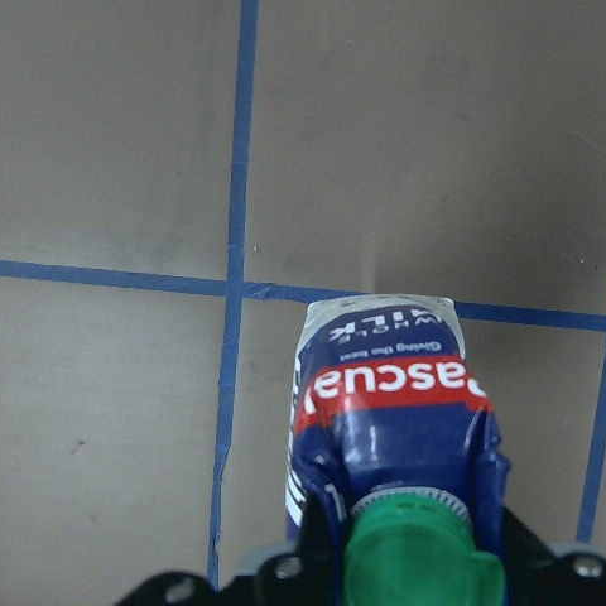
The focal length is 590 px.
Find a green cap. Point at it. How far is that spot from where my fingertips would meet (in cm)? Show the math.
Where the fingertips would meet: at (400, 514), depth ≈ 16.0 cm
Green cap: at (409, 554), depth ≈ 11.9 cm
Ahead = object depth - fingertip depth = 11.9 - 16.0 = -4.1 cm
Right of the fingertips ≈ -0.1 cm
Down from the fingertips ≈ -0.6 cm
Total distance = √(ahead² + right² + down²) = √((-4.1)² + (-0.1)² + (-0.6)²) = 4.1 cm
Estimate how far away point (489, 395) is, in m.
0.370
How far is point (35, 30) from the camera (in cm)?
34.5
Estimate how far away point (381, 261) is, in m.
0.359
